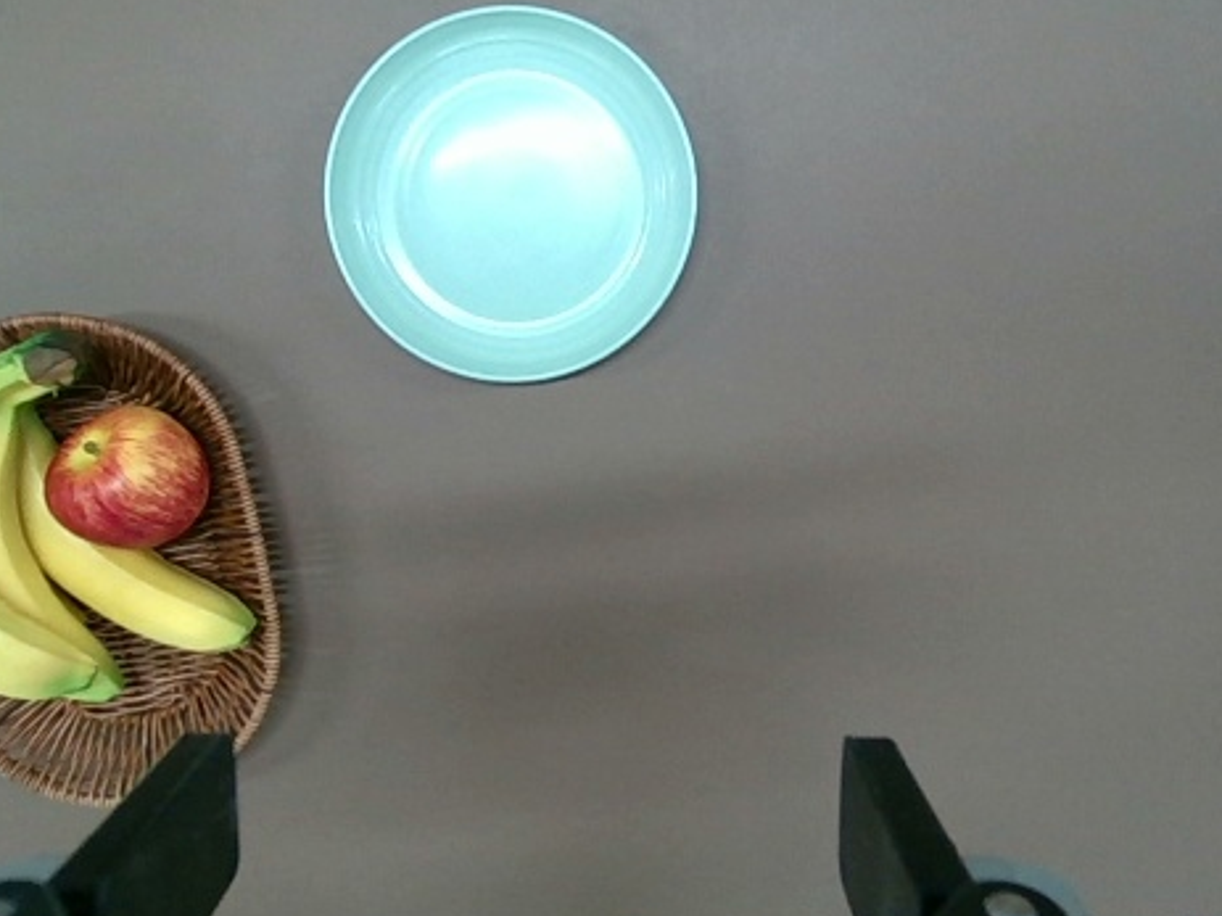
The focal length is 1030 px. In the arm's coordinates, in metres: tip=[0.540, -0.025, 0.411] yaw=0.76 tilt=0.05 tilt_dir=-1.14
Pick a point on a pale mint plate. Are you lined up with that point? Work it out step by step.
Pale mint plate: at (508, 175)
Going straight down, the gripper lands at: (602, 379)
Error right in the picture ≈ -0.049 m
Error up in the picture ≈ 0.114 m
Picture right, in the arm's axes = (cos(yaw), sin(yaw)) = (cos(0.76), sin(0.76)) = (0.725, 0.689)
Picture up, in the arm's axes = (-sin(yaw), cos(yaw)) = (-0.689, 0.725)
Move = error right × picture right + error up × picture up = -0.049 × (0.725, 0.689) + 0.114 × (-0.689, 0.725) = (-0.114, 0.049) m
Target = tip + move = (0.540, -0.025) + (-0.114, 0.049) = (0.426, 0.024) m
Distance to move = √((-0.114)² + 0.049²) = 0.124 m
Lined up (within 0.02 m)? 0.124 ≥ 0.02, so no
